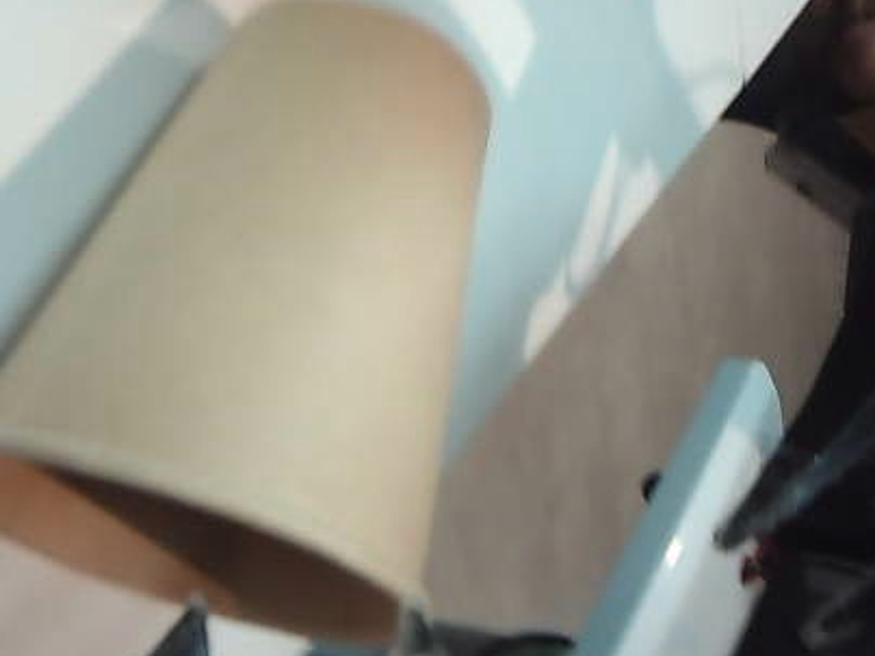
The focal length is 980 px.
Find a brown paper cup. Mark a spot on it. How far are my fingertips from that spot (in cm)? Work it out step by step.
Where the fingertips would meet: at (303, 647), depth ≈ 9.5 cm
Brown paper cup: at (211, 423), depth ≈ 12.3 cm
Forward = object depth - fingertip depth = 12.3 - 9.5 = 2.8 cm
Right of the fingertips ≈ -1.4 cm
Down from the fingertips ≈ -1.7 cm
Straight-line distance = √(forward² + right² + down²) = √(2.8² + (-1.4)² + (-1.7)²) = 3.6 cm
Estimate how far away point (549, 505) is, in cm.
223.2
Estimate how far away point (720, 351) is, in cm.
323.6
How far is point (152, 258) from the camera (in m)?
0.143
